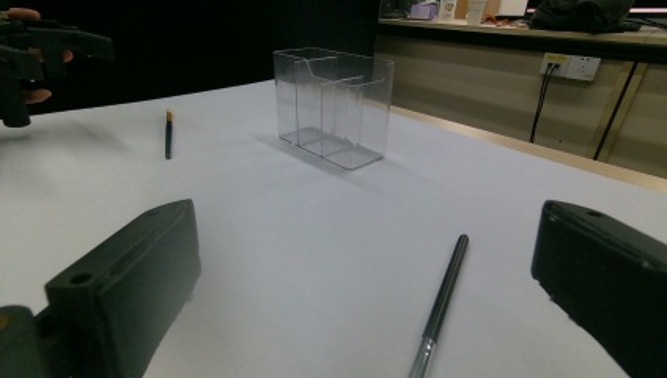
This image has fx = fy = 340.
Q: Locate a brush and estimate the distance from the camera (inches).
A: [441, 304], 7.4 inches
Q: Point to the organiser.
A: [335, 106]
